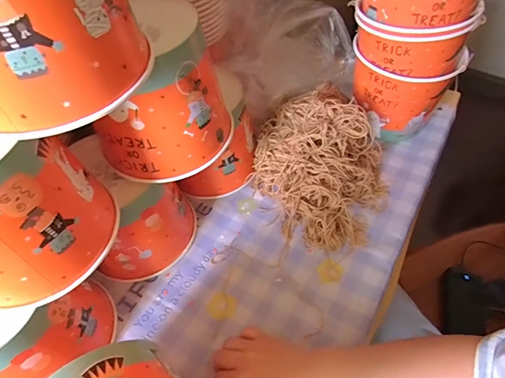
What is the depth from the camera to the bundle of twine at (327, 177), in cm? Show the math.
Edge pixels: (328, 83), (328, 252)
Real span across the view ≈ 25.0 cm
Span in pixels = 252 - 83 = 169 px
Focal length ≈ 350 px
Distance = focal length * real span / span in pixels = 350 * 25.0 / 169 = 51.8 cm
